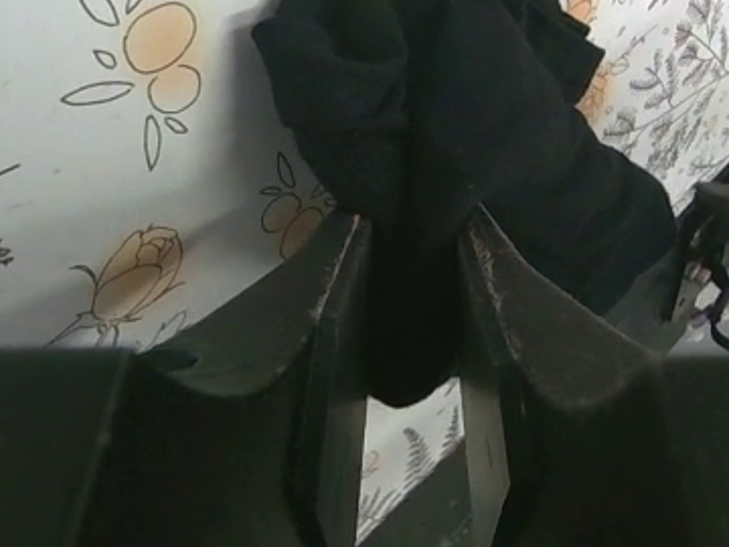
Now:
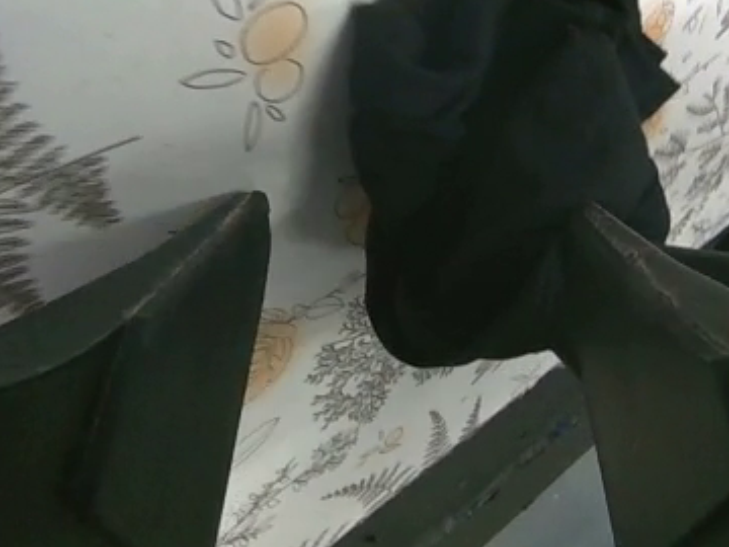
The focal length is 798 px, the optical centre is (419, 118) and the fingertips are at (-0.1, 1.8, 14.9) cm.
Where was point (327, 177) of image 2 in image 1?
[247, 189]
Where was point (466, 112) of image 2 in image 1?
[404, 102]
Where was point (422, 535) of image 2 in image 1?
out of view
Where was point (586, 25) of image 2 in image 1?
[483, 3]
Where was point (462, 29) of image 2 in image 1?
[368, 18]
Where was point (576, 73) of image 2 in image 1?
[475, 56]
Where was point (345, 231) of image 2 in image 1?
[277, 245]
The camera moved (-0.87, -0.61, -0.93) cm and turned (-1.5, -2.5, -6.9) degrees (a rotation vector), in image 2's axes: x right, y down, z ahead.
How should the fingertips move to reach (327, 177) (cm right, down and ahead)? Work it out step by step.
Match in image 1: (247, 189)
Lens distortion: small
With the camera's turn undone = (247, 189) rotated by (1.5, 2.5, 6.9) degrees = (277, 149)
Parallax in x = 277 - 327 = -50 px
Pixels from centre = 277 - 419 = -142 px
Depth = (focal length * move right - pixels from centre * move ahead) / parallax = (798 * (-0.87) - (-142) * (-0.93)) / (-50) = (-694.26 - 132.06) / (-50) = -826.32 / (-50) = 16.5 cm
Right of the camera = (x - centre x) * depth / focal length = (327 - 419) * 16.5 / 798 = -1.9 cm
Down from the camera = (y - centre y) * depth / focal length = (177 - 118) * 16.5 / 798 = 1.2 cm
Offset = (right, down, depth) - fingertips = (-1.9, 1.2, 16.5) - (-0.1, 1.8, 14.9) = (-1.8, -0.6, 1.6) cm
If I closed now, would that point be between the fingertips? maybe
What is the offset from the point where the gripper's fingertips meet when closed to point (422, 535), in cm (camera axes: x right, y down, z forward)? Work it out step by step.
Match in image 1: out of view, so can't triangulate
Depth by eye ≈ 31.5 cm
Right of the camera = (x - centre x) * depth / focal length = (422 - 419) * 31.5 / 798 = 0.1 cm
Down from the camera = (y - centre y) * depth / focal length = (535 - 118) * 31.5 / 798 = 16.5 cm
Offset = (right, down, depth) - fingertips = (0.1, 16.5, 31.5) - (-0.1, 1.8, 14.9) = (0.2, 14.7, 16.6) cm
If I closed now, would that point be between the fingertips? no
